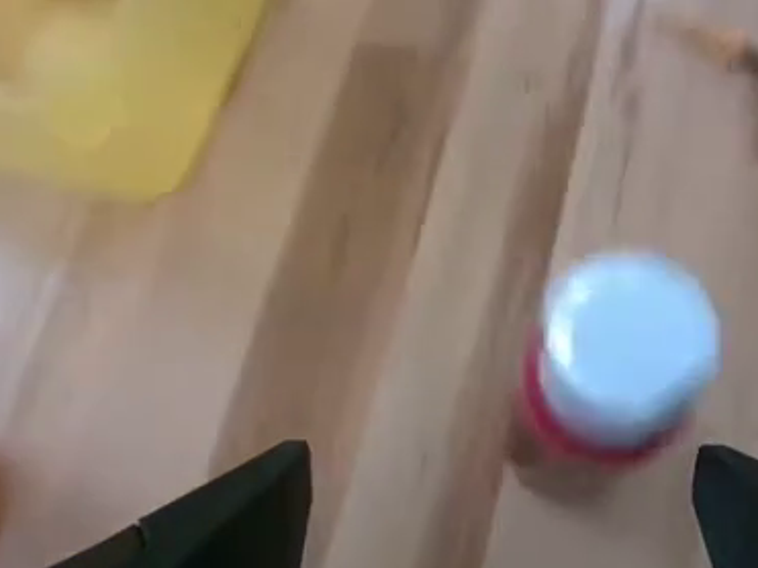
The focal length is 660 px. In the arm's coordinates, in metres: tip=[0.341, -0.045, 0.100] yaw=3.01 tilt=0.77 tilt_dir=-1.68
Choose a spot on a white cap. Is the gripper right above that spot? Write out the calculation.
White cap: pixel (630, 329)
Where the gripper would land: (484, 560)
Gap right in the image ≈ 0.019 m
Gap up in the image ≈ 0.021 m
Image right, in the arm's axes = (cos(yaw), sin(yaw)) = (cos(3.01), sin(3.01)) = (-0.991, 0.131)
Image up, in the arm's axes = (-sin(yaw), cos(yaw)) = (-0.131, -0.991)
Move = gap right * image right + gap up * image up = 0.019 * (-0.991, 0.131) + 0.021 * (-0.131, -0.991) = (-0.022, -0.018) m
Goal = tip + move = (0.341, -0.045) + (-0.022, -0.018) = (0.319, -0.063) m
Distance to move = sqrt((-0.022)^2 + (-0.018)^2) = 0.028 m
Lined up (within 0.02 m)? 0.028 >= 0.02, so no
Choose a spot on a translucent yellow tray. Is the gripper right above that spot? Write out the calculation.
Translucent yellow tray: pixel (39, 74)
Where the gripper would land: (484, 560)
Gap right in the image ≈ -0.166 m
Gap up in the image ≈ 0.179 m
Image right, in the arm's axes = (cos(yaw), sin(yaw)) = (cos(3.01), sin(3.01)) = (-0.991, 0.131)
Image up, in the arm's axes = (-sin(yaw), cos(yaw)) = (-0.131, -0.991)
Move = gap right * image right + gap up * image up = -0.166 * (-0.991, 0.131) + 0.179 * (-0.131, -0.991) = (0.141, -0.199) m
Goal = tip + move = (0.341, -0.045) + (0.141, -0.199) = (0.482, -0.244) m
Distance to move = sqrt(0.141^2 + (-0.199)^2) = 0.244 m
Lined up (within 0.02 m)? 0.244 >= 0.02, so no
